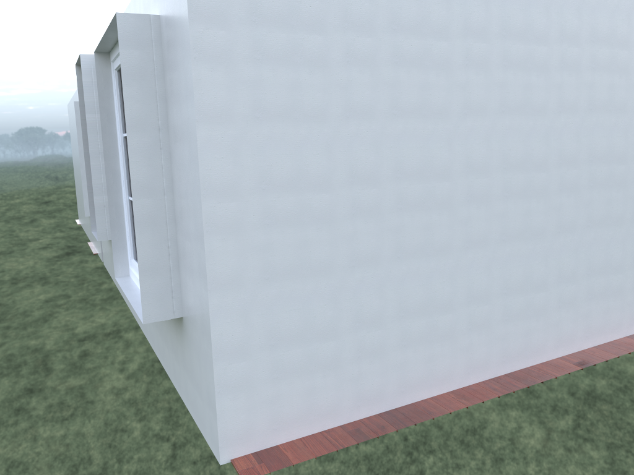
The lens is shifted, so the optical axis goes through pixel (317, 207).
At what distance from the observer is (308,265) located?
10.9 feet

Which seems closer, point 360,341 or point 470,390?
point 360,341

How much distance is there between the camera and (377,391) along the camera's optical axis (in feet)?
12.0

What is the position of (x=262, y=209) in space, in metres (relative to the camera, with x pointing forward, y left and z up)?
(3.16, 0.32, -0.02)

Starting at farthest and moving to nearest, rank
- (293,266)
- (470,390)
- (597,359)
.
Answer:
1. (597,359)
2. (470,390)
3. (293,266)

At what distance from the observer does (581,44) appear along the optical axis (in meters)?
4.23

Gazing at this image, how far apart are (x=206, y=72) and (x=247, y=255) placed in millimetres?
1042

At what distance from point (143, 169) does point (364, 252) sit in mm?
1510

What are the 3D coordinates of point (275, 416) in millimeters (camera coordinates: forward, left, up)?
(3318, 253, -1270)

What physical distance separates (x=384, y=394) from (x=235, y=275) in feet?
4.52

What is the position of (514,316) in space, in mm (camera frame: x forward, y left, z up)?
(4164, -1498, -837)

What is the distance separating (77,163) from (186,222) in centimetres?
778

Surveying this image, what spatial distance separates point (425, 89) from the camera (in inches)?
142

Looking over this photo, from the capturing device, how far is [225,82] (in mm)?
2996

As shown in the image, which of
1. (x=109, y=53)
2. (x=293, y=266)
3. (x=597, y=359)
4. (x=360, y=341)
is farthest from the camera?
(x=109, y=53)

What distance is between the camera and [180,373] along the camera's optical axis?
400cm

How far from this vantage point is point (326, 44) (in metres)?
3.25

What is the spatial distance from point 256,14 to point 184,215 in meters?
1.27

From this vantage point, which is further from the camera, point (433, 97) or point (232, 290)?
point (433, 97)

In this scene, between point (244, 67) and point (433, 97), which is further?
point (433, 97)

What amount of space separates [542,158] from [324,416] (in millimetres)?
2466

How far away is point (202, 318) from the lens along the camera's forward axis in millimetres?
3226

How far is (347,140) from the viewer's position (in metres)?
3.37
